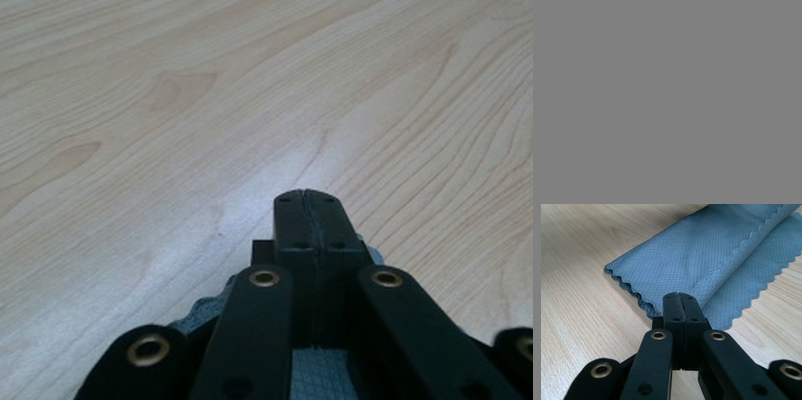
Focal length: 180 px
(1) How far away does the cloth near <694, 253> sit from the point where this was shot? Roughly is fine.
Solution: 0.18 meters
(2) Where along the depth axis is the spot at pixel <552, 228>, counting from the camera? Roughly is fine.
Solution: 0.21 meters
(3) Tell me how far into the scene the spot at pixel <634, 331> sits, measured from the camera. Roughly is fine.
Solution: 0.13 meters
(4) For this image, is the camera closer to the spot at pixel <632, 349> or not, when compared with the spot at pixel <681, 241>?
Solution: Yep
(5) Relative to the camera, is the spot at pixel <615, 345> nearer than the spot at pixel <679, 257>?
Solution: Yep
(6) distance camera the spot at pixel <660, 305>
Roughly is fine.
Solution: 0.13 meters
